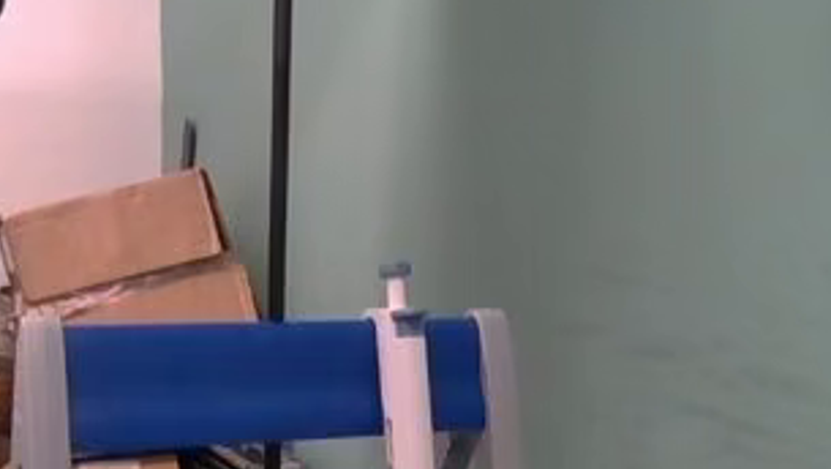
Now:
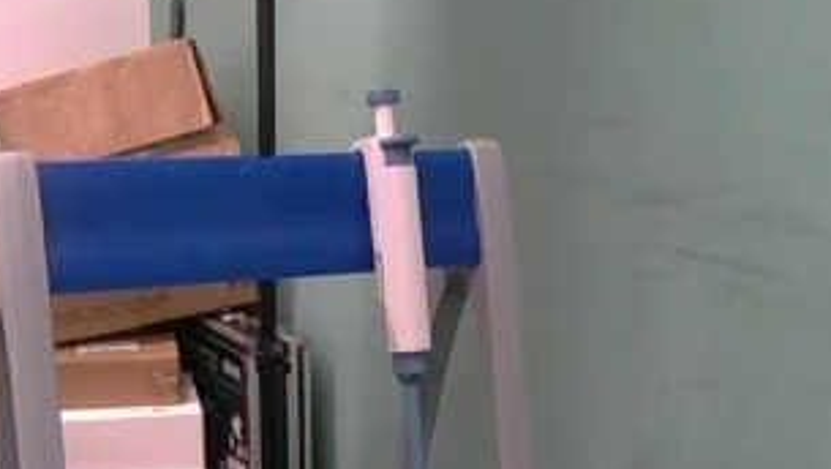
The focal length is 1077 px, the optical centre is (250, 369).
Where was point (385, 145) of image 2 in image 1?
[396, 317]
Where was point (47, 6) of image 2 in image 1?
[63, 129]
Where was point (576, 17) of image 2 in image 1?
[576, 175]
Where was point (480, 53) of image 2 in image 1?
[484, 201]
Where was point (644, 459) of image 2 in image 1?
out of view
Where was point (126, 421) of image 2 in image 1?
out of view
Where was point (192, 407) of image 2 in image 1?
out of view
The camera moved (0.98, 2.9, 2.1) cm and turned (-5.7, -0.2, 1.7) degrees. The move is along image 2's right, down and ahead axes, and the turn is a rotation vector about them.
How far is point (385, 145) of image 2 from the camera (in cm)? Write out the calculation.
In image 1: (396, 317)
Lens distortion: small
Without the rotation = (396, 317) rotated by (5.7, 0.2, -1.7) degrees = (398, 204)
Disparity in y = 204 − 145 = 59 px
Pixels from centre = 204 − 369 = -165 px
Depth = (focal length × move down − pixels from centre × move ahead) ÷ disparity = (1077 × 2.9 − (-165) × 2.1) ÷ 59 = (3123.3 − (-346.5)) ÷ 59 = 3469.8 ÷ 59 = 58.8 cm
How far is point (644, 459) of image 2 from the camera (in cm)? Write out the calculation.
In image 1: out of view, so can't triangulate
Depth ≈ 102.0 cm
